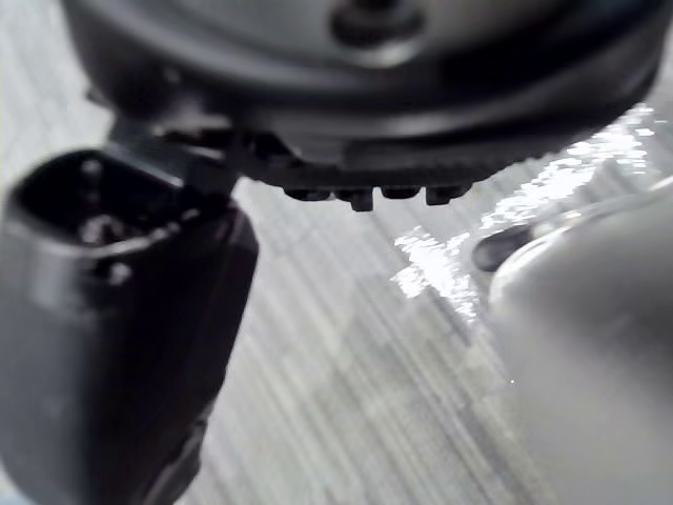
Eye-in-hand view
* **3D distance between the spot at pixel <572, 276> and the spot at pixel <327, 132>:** 0.161 m
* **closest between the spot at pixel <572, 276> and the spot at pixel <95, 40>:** the spot at pixel <95, 40>
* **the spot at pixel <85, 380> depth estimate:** 0.043 m
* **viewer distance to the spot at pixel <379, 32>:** 0.036 m
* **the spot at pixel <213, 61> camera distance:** 0.037 m
